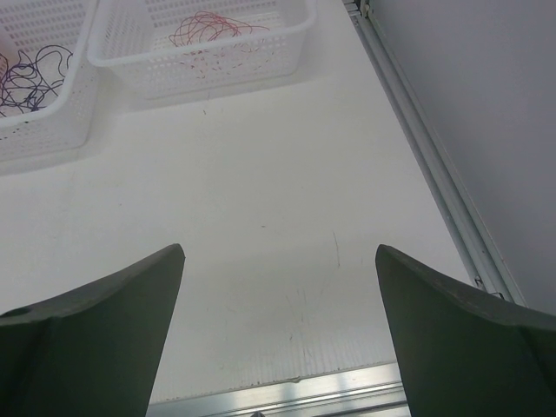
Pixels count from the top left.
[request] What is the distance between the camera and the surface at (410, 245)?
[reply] 40 cm.
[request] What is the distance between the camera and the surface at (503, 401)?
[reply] 7 cm.
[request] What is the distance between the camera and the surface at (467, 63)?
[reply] 42 cm.
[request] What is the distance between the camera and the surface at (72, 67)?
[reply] 49 cm.
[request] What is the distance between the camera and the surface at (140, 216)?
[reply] 47 cm.
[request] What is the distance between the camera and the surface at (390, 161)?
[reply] 47 cm.
